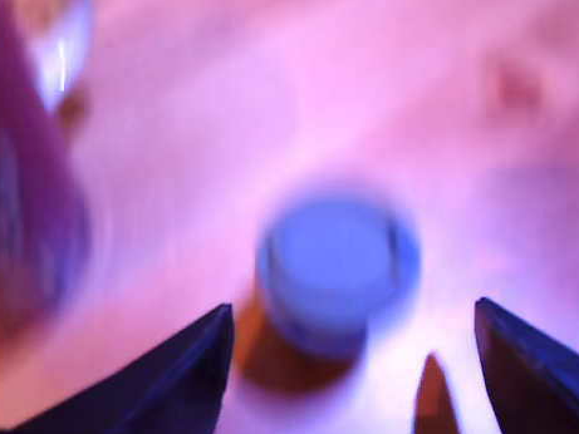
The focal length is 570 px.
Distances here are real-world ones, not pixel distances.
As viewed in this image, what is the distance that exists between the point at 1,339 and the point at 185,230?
0.054m

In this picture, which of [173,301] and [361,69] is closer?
[173,301]

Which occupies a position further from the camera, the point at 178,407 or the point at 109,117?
the point at 109,117

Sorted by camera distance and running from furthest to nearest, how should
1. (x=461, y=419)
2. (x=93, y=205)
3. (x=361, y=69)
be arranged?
(x=361, y=69)
(x=93, y=205)
(x=461, y=419)

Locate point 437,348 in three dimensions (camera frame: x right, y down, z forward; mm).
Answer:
(41, 36, 155)

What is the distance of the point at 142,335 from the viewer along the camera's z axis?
157mm

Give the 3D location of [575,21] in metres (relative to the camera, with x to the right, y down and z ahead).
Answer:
(0.113, -0.078, 0.216)

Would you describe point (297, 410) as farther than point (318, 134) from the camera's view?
No

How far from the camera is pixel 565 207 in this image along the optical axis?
0.175m

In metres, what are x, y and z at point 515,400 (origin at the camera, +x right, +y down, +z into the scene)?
(0.041, 0.033, 0.102)

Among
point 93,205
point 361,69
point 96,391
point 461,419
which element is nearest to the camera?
point 96,391

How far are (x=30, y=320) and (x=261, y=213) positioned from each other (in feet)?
0.225

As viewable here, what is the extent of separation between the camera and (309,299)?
0.124m

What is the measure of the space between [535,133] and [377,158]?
0.187 ft

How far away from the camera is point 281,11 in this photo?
0.217 metres

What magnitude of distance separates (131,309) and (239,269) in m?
0.031

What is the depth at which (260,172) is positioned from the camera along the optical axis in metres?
0.182

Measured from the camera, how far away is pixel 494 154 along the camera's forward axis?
0.608 feet

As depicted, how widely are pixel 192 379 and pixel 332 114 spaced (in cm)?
11.4

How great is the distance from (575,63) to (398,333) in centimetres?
12.8

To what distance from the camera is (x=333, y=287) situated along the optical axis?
0.125 m

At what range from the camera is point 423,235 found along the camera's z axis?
0.171 metres

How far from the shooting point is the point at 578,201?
0.580 ft
